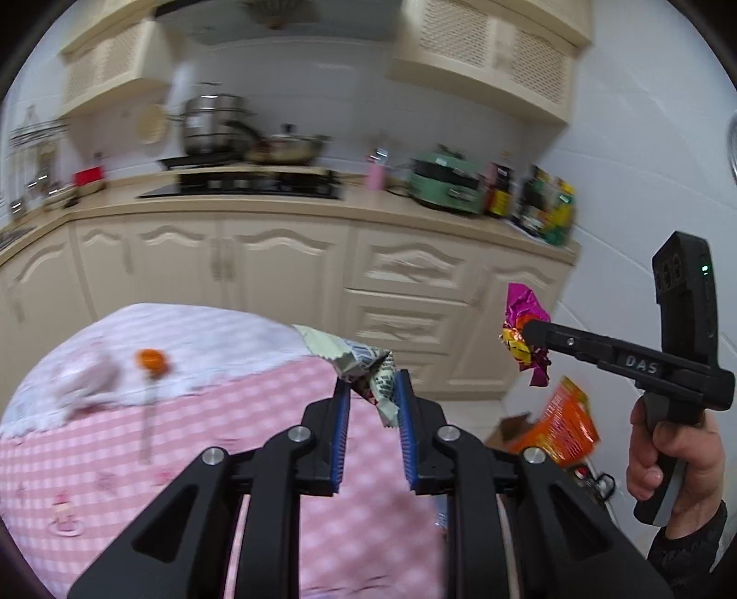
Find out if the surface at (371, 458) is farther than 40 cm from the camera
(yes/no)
No.
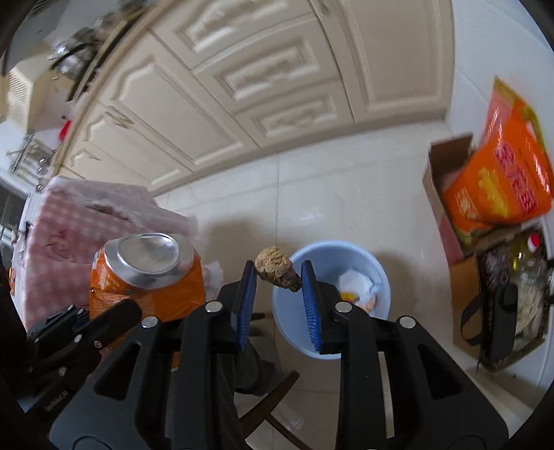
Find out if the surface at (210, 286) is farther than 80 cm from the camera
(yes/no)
No.
